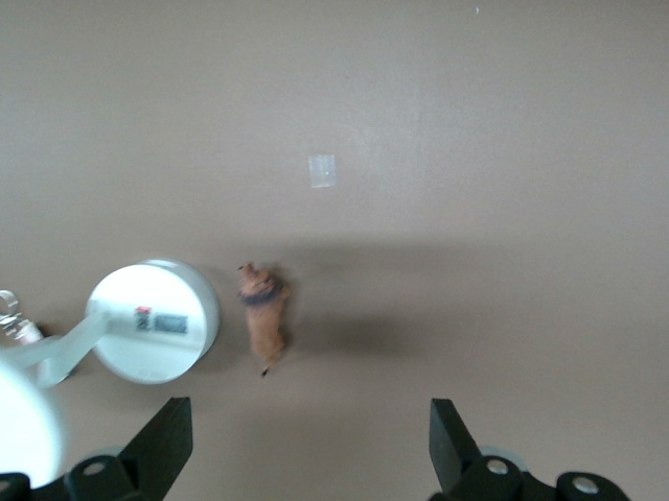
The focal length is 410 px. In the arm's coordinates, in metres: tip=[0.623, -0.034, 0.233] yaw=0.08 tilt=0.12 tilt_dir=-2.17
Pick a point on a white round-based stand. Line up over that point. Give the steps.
White round-based stand: at (155, 320)
Spot straight below the gripper: (346, 273)
Offset right in the picture ≈ -0.185 m
Offset up in the picture ≈ -0.039 m
Picture right, in the arm's axes = (cos(yaw), sin(yaw)) = (cos(0.08), sin(0.08)) = (0.997, 0.080)
Picture up, in the arm's axes = (-sin(yaw), cos(yaw)) = (-0.080, 0.997)
Move = offset right · picture right + offset up · picture up = -0.185 · (0.997, 0.080) + (-0.039) · (-0.080, 0.997) = (-0.181, -0.054) m
New position = tip + move = (0.623, -0.034) + (-0.181, -0.054) = (0.442, -0.088) m
Length of the move = √((-0.181)² + (-0.054)²) = 0.189 m
Lined up before the move (within 0.02 m)? 0.189 ≥ 0.02, so no
